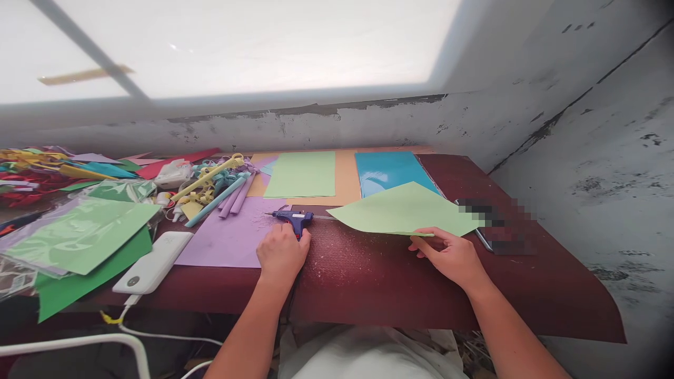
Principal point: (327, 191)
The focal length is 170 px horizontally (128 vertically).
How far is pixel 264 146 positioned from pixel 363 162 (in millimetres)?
468

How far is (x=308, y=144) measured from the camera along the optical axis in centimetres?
73.2

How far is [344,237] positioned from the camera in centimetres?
37.6

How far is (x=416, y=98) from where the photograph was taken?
54.8cm

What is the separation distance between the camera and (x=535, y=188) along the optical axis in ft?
2.704

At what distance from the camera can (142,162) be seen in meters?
0.680

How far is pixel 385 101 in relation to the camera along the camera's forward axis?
557mm

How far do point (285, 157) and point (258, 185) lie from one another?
0.645ft

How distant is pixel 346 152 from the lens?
64.3 cm

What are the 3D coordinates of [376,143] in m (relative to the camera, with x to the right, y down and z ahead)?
(0.211, -0.273, 0.713)

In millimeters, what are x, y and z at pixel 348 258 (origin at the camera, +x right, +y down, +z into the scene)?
(44, 179, 339)

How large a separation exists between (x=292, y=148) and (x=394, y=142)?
0.443 m

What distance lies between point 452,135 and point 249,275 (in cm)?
91.3

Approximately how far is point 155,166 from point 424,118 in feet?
3.443

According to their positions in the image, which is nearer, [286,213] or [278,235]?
[278,235]

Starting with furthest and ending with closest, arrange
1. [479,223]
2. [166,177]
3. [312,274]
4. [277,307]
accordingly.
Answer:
1. [166,177]
2. [479,223]
3. [312,274]
4. [277,307]

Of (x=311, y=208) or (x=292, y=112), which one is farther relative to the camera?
(x=292, y=112)

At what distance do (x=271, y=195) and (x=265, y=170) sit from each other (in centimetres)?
14.9

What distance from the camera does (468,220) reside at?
0.374m

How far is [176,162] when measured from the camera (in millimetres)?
560

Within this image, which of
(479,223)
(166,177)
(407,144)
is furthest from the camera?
(407,144)

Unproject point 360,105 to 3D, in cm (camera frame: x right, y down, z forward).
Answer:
(11.6, -38.9, 57.1)

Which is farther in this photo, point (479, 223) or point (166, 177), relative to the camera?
point (166, 177)
